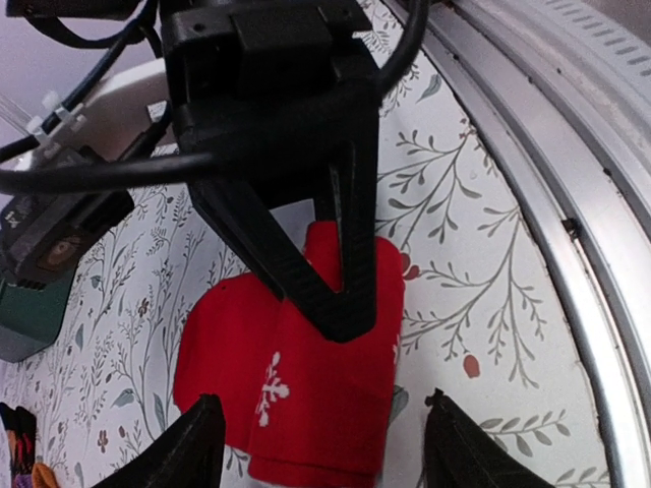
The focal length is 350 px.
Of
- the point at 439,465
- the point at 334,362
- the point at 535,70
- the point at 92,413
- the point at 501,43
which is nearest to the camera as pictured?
the point at 439,465

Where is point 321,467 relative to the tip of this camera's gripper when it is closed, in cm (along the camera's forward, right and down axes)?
(-0.9, 0.0, 1.3)

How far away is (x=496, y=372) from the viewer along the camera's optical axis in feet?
0.331

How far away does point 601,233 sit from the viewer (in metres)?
0.101

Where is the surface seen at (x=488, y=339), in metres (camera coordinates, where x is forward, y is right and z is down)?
(0.108, 0.058, 0.035)

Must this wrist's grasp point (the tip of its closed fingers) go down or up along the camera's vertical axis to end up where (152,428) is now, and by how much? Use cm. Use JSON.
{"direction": "down", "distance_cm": 5.8}

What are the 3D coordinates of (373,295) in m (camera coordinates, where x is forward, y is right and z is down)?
(0.110, 0.017, 0.018)

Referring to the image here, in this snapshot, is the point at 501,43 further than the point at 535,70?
Yes

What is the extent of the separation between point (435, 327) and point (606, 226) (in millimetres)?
78

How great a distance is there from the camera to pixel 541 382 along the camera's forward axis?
0.299 feet

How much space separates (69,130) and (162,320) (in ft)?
0.485

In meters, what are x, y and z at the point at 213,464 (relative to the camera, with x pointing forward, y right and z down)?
(0.081, -0.031, 0.064)

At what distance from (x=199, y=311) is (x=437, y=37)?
24.1 centimetres

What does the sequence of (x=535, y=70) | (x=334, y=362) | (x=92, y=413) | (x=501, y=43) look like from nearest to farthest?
(x=334, y=362) < (x=535, y=70) < (x=501, y=43) < (x=92, y=413)

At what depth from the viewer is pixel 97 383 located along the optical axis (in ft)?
0.699

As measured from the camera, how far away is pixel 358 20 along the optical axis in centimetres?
9.1

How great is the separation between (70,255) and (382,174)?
0.146m

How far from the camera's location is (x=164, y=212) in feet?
0.909

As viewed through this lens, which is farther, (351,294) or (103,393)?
(103,393)

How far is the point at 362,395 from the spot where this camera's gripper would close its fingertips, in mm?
13

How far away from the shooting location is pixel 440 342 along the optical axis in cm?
11.7

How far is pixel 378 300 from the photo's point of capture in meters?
0.113

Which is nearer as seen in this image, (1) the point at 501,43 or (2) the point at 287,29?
(2) the point at 287,29

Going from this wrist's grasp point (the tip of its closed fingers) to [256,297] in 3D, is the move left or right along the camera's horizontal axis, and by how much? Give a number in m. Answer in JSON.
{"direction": "left", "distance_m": 0.030}

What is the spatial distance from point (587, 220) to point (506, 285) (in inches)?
1.69

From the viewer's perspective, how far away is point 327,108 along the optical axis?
4.10 inches

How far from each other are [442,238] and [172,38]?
0.120m
